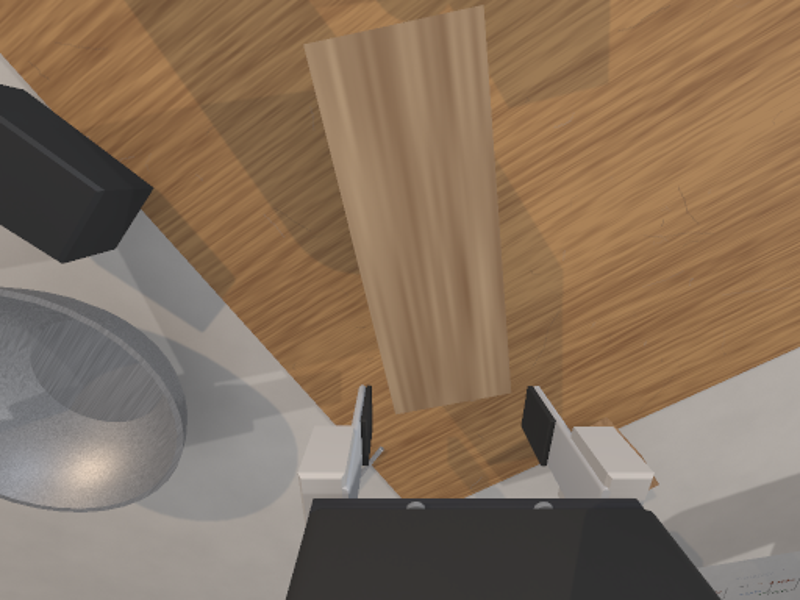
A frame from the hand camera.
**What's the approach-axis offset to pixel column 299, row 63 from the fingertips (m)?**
0.040 meters

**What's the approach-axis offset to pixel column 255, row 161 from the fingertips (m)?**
0.040 meters

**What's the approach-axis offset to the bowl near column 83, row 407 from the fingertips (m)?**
0.037 meters

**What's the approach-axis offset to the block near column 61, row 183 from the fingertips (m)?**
0.008 meters

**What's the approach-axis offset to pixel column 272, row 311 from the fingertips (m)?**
0.043 meters

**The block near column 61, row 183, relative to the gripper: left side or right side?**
Left

